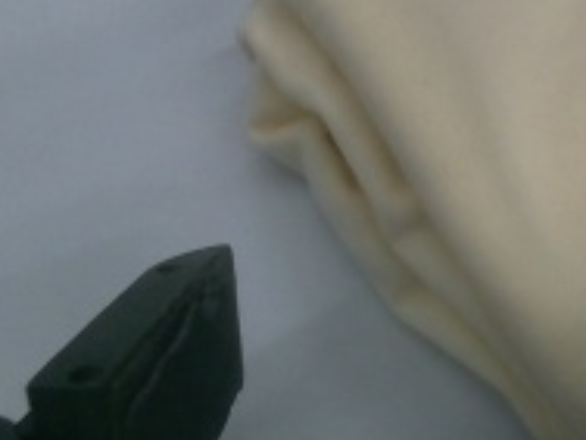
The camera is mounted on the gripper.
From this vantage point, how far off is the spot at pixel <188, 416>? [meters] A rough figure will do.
about 0.08 meters

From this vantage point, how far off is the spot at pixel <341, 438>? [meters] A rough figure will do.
about 0.12 meters

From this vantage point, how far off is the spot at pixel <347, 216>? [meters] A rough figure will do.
about 0.11 meters

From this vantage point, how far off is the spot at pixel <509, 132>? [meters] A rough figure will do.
about 0.09 meters

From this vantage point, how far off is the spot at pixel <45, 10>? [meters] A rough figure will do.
about 0.16 meters

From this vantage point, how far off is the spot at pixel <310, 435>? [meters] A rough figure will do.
about 0.12 meters

